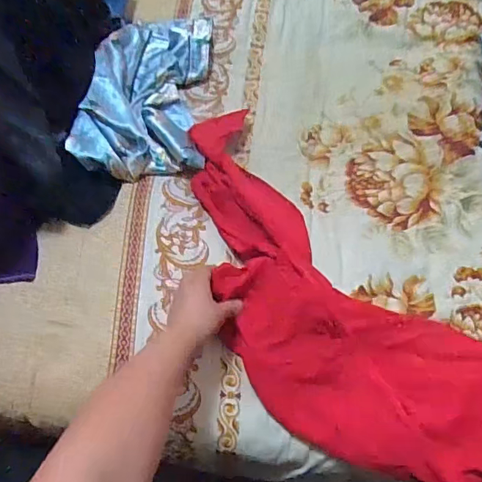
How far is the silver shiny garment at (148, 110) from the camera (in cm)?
72.3
